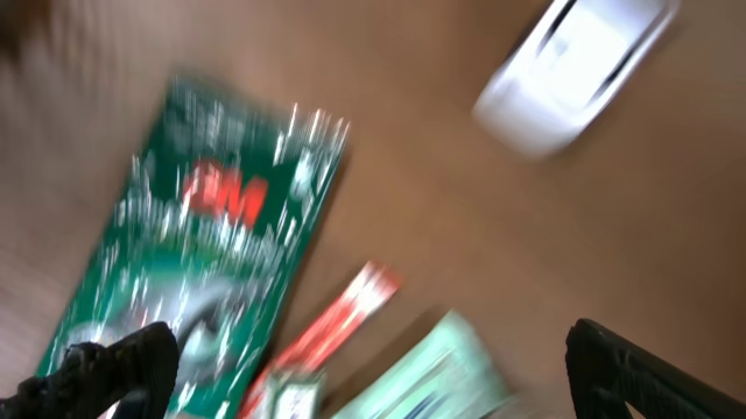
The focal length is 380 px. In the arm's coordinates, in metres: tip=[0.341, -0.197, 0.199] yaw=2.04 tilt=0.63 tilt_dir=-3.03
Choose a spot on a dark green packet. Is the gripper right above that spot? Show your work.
Dark green packet: pixel (198, 255)
Where the gripper would land: (305, 286)
Error right in the picture ≈ -0.078 m
Error up in the picture ≈ 0.024 m
Picture right, in the arm's axes = (cos(yaw), sin(yaw)) = (cos(2.04), sin(2.04)) = (-0.452, 0.892)
Picture up, in the arm's axes = (-sin(yaw), cos(yaw)) = (-0.892, -0.452)
Move = error right × picture right + error up × picture up = -0.078 × (-0.452, 0.892) + 0.024 × (-0.892, -0.452) = (0.014, -0.080) m
Goal = tip + move = (0.341, -0.197) + (0.014, -0.080) = (0.355, -0.277) m
Length of the move = √(0.014² + (-0.080)²) = 0.081 m
Lined up (within 0.02 m)? 0.081 ≥ 0.02, so no
